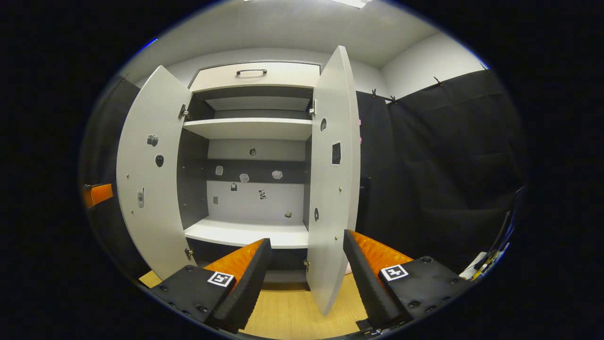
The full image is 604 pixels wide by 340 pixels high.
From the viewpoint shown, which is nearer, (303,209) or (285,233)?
(285,233)

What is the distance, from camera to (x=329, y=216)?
0.286 meters

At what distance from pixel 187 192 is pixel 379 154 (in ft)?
3.745

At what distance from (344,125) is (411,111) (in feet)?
3.518

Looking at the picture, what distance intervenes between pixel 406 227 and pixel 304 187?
88.7 centimetres

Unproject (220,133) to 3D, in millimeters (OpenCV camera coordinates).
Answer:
(-346, -190, 548)

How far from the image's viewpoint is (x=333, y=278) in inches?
8.76

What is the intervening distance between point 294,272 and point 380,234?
74.5 centimetres

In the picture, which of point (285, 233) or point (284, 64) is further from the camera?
point (285, 233)

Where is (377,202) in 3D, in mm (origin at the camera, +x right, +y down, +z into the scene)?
(527, 232, 955)

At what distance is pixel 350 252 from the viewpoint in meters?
0.113

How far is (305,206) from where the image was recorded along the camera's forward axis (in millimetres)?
653

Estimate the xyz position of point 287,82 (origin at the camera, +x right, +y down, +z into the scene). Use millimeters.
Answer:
(-53, -347, 420)

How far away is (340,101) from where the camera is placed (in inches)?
9.26

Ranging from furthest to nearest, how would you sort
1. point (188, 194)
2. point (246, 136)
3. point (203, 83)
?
point (246, 136), point (188, 194), point (203, 83)

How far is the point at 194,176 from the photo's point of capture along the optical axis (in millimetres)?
531

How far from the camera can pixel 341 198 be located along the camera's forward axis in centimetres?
23.3

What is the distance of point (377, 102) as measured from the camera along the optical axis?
3.222 ft

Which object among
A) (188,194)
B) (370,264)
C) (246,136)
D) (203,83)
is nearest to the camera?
(370,264)

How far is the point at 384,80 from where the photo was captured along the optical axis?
141.5 centimetres

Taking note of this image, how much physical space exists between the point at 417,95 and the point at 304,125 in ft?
3.348

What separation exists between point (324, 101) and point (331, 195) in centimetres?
24.7

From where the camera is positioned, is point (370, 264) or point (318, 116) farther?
point (318, 116)
